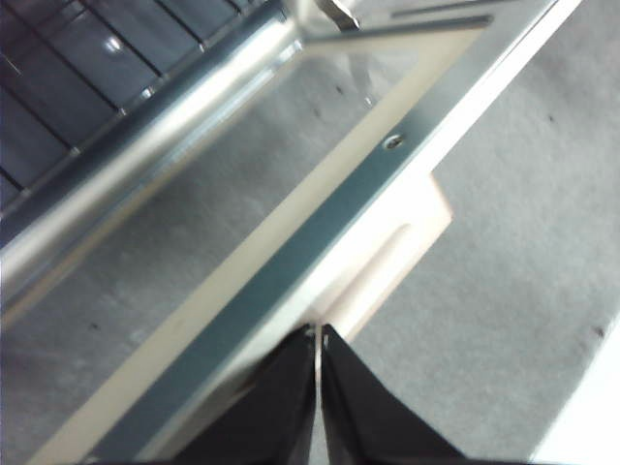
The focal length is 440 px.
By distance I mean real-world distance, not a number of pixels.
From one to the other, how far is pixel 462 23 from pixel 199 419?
153 millimetres

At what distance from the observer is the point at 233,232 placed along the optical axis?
0.268m

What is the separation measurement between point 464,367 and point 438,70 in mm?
214

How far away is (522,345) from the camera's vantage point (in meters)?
0.302

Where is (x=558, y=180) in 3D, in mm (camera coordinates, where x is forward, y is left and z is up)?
(329, -179, 39)

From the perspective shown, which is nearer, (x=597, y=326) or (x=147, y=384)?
(x=147, y=384)

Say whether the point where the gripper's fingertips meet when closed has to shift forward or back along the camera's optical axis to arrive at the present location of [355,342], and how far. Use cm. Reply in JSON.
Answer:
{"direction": "forward", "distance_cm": 15.8}

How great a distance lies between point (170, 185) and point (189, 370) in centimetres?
17.8

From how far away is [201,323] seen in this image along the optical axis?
119mm

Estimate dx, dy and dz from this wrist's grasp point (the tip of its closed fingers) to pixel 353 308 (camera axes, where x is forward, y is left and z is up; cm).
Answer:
(0.5, -0.9, 0.8)

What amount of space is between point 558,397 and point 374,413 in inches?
11.10

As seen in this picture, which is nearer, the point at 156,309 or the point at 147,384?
the point at 147,384

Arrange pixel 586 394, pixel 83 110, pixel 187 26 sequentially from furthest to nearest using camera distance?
pixel 586 394, pixel 187 26, pixel 83 110

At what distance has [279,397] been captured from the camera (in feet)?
0.272

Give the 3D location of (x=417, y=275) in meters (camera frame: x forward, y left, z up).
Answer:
(0.296, -0.067, -0.029)

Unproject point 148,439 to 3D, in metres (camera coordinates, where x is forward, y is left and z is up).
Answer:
(0.098, 0.037, -0.046)

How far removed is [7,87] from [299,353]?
0.716ft

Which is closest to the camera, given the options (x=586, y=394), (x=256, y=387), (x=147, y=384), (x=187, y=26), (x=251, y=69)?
(x=256, y=387)

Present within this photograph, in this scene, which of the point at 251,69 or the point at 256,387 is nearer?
the point at 256,387

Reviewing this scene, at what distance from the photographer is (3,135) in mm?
219

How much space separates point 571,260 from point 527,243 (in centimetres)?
3.6

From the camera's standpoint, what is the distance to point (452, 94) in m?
0.122

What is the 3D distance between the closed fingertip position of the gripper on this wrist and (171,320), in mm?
45

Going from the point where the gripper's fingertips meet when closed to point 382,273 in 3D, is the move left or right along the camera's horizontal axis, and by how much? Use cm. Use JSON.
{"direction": "right", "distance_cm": 1.9}

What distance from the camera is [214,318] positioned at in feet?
0.380

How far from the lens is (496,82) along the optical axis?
12.1cm

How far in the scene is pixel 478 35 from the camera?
0.464ft
